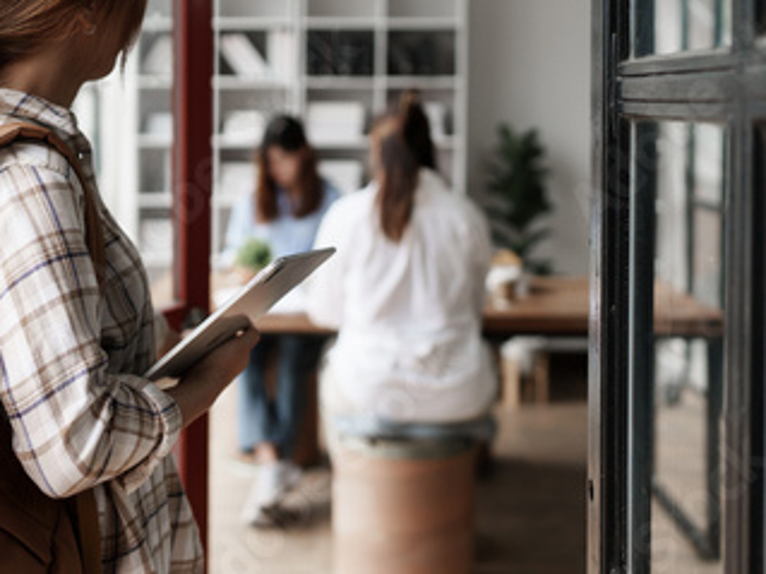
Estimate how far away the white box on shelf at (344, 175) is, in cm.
695.3
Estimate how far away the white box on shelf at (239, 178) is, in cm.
707.0
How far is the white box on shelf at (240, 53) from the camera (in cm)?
697.7
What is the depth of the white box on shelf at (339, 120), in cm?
692.2
